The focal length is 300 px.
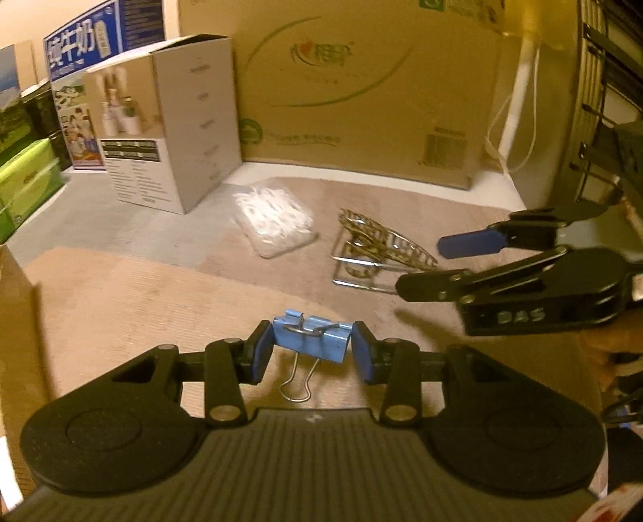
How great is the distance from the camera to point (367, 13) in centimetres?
24.0

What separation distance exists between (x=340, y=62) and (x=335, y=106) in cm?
5.6

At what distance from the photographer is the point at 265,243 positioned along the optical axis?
25.7 centimetres

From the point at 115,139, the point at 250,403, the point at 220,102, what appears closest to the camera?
the point at 250,403

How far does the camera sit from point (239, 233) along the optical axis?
11.23 inches

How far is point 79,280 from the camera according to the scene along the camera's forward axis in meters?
0.23

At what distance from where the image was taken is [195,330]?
0.667 ft

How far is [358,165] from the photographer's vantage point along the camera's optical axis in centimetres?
37.2

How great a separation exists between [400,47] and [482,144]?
0.506ft

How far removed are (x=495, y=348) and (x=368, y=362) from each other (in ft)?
0.50

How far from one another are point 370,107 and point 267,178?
0.508 feet

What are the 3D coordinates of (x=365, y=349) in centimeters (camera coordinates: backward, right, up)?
(-11.1, 2.0, -3.7)

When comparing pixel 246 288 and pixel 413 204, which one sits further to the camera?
pixel 413 204

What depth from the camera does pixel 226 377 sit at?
0.08 metres

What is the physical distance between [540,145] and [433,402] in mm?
883

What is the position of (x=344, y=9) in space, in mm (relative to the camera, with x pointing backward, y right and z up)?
(-241, 33, 263)

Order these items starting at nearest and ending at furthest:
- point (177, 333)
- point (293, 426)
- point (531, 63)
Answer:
point (293, 426), point (177, 333), point (531, 63)

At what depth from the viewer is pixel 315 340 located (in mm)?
145

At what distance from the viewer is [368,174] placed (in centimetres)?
37.9

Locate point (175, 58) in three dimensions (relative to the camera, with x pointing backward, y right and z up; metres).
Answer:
(-0.216, -0.131, 0.185)

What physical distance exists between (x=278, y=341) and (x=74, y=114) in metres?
0.50

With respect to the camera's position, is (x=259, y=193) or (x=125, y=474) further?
(x=259, y=193)

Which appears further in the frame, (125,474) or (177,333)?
(177,333)
